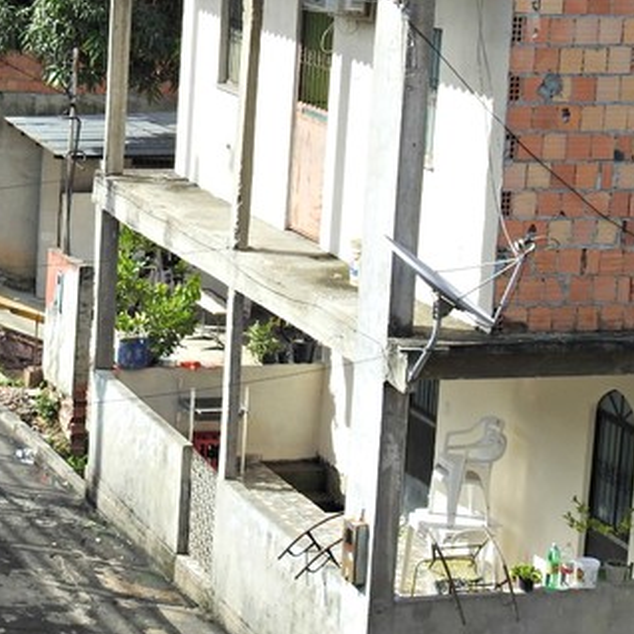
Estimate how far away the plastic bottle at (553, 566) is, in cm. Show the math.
Opposite edges: (555, 543), (552, 588)
Actual size ≈ 29.1 cm
Size in the image = √((555 - 552)² + (588 - 543)²) = 45 px
Focal length ≈ 2140 px
Distance = focal length · actual size / size in the image = 2140 · 29.1 / 45 = 1383.9 cm
